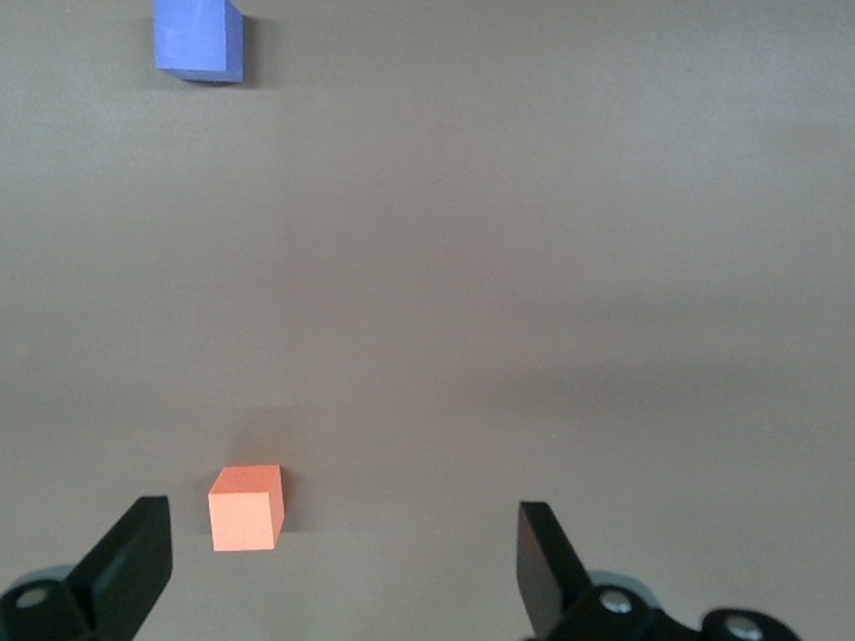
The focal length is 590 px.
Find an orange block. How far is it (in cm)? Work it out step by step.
Position in the image: (248, 493)
Endpoints: (245, 466), (245, 550)
Size in pixels = 550 − 466 = 84 px
Real size ≈ 8.2 cm
Depth = focal length × real size / size in pixels = 590 × 8.2 / 84 = 57.6 cm
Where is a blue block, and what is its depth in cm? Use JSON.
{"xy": [196, 26], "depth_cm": 48.7}
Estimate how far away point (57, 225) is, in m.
0.576
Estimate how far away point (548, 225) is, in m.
0.581
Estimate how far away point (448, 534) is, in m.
0.650
